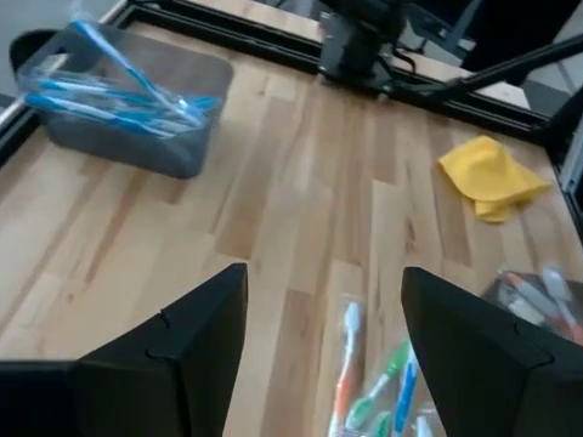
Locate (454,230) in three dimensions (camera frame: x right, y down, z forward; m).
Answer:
(0.214, 0.015, 0.513)

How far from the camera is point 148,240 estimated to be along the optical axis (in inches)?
15.67

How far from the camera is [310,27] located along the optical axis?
74.6 cm

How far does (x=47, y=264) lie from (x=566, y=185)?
72.2 centimetres

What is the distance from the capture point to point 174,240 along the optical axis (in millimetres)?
405

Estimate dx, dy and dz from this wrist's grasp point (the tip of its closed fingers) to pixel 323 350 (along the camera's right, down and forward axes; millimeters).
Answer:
(20, 105, 263)

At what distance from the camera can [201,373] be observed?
0.067 metres

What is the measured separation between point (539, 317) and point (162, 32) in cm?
63.8

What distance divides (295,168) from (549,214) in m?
0.390

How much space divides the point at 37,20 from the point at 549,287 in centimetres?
245.5

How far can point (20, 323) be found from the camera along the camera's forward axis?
1.061ft

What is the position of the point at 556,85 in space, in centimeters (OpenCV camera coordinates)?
(209.6, -105.2, 308.0)

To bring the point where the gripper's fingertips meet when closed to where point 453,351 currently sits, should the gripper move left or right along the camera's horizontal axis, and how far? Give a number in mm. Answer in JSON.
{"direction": "right", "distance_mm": 23}

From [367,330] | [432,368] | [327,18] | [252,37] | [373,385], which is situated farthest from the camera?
[327,18]

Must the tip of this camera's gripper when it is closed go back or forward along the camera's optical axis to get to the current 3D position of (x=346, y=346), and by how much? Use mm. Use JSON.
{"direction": "forward", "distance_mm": 270}

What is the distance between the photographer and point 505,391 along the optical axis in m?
0.063

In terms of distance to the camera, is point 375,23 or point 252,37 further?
point 252,37

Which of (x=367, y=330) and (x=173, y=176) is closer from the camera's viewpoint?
(x=367, y=330)

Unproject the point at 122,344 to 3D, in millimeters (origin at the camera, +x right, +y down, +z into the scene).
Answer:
(-28, 21, 65)

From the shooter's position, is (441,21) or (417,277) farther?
(441,21)

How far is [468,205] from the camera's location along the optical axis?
21.55 inches

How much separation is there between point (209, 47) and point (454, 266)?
0.490 m

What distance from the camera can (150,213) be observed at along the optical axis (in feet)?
1.373

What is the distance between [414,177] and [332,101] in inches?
7.08

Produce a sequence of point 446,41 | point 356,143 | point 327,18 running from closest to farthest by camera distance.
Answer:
point 356,143 < point 327,18 < point 446,41

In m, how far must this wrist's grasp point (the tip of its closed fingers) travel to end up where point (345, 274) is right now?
0.327

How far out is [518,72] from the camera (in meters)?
0.593
